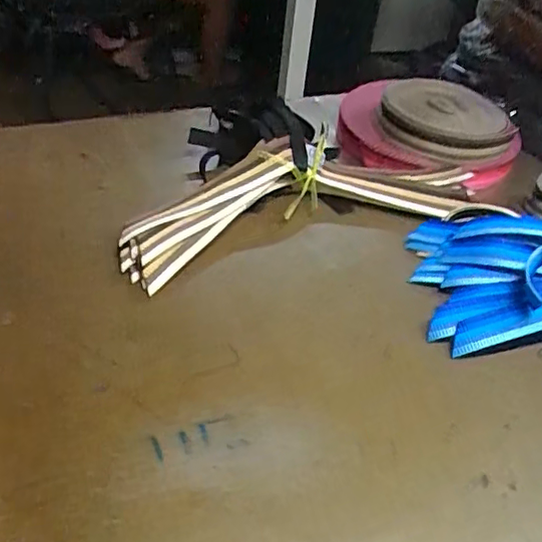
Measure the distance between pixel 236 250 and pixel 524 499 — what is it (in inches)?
11.09

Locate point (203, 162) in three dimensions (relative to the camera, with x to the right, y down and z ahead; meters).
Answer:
(-0.065, -0.105, 0.571)

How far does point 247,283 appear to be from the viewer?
468mm

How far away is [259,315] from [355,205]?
0.18 meters

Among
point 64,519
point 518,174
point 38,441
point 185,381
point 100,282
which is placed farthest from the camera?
point 518,174

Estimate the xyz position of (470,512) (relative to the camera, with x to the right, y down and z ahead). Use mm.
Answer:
(117, 142, 338)

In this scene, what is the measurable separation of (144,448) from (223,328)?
0.351 ft

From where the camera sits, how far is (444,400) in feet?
1.31

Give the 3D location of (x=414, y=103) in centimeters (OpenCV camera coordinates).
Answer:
(16.2, -18.9, 65.7)

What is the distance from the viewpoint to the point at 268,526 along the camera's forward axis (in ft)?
1.05

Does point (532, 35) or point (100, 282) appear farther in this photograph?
point (532, 35)

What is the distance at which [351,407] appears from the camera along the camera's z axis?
388 millimetres

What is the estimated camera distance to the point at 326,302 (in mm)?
457

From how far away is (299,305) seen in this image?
0.45 m

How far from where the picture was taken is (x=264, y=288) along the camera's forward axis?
0.46 m

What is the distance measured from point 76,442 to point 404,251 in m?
0.31

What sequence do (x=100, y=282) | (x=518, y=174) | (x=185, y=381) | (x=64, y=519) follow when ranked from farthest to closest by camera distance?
(x=518, y=174), (x=100, y=282), (x=185, y=381), (x=64, y=519)

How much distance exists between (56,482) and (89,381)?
7.2 cm

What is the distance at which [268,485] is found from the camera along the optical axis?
1.112 ft

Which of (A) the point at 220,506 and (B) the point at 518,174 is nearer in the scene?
(A) the point at 220,506

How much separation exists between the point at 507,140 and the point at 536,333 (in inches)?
9.73

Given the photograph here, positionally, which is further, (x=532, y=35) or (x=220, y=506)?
(x=532, y=35)

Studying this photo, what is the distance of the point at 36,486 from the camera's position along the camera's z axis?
13.03 inches
